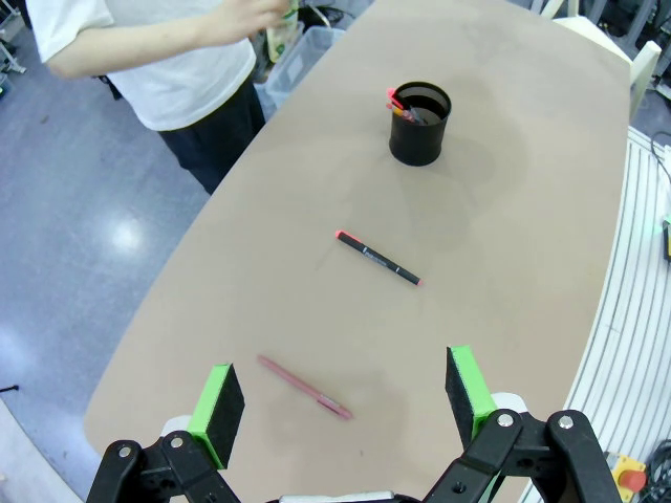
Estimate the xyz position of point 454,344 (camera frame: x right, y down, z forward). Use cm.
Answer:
(15.2, 11.2, 47.1)

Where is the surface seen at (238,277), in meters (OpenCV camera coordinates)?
(-0.140, 0.028, 0.529)

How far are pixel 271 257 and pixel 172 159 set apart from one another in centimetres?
157.2

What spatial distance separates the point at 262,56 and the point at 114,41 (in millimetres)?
1459

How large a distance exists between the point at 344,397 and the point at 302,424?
65 mm

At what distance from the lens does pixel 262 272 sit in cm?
52.8

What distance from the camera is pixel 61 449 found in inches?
53.22

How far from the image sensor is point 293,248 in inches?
21.11

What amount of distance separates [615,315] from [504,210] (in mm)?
338

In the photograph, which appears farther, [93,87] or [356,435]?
[93,87]

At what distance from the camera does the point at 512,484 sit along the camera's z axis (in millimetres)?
397

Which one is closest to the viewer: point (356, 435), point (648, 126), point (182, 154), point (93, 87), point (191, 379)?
point (356, 435)

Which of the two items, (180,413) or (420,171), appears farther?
(420,171)

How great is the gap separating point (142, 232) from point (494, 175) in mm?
1650

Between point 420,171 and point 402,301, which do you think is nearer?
point 402,301

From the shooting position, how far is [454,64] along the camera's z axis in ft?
2.074

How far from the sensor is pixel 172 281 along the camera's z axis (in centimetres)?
53.7

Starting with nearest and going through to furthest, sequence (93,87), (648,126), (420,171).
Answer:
(420,171), (648,126), (93,87)

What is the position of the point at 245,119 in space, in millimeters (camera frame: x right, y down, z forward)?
(-226, -341, 882)

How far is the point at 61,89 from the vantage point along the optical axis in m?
2.212

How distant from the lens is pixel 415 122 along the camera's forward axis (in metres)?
0.482

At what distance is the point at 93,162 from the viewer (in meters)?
1.888

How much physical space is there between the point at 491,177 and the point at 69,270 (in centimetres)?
200.4
